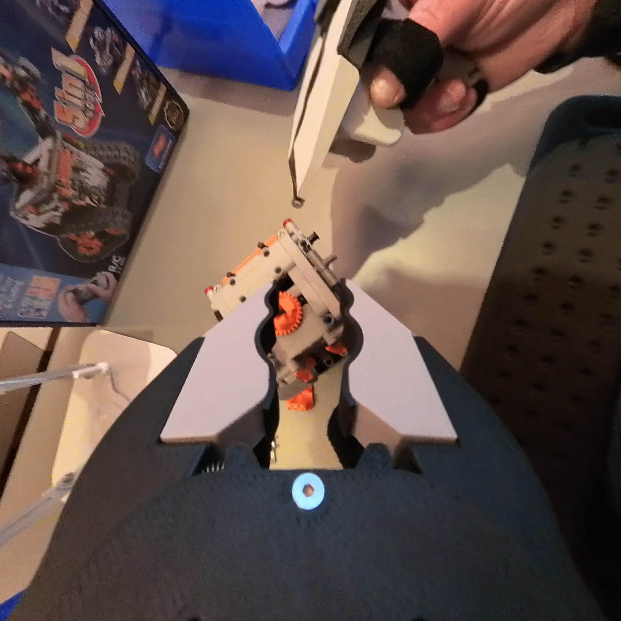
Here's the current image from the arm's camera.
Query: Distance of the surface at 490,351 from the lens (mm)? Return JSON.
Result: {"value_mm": 211}
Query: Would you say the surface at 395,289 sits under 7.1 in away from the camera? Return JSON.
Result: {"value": false}
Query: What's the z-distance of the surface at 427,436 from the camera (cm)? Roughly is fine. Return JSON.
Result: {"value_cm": 6}
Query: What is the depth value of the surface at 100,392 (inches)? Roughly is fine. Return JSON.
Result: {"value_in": 13}
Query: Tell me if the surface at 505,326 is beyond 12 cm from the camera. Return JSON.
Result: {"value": true}
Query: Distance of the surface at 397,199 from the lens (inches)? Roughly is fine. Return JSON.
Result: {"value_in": 10}
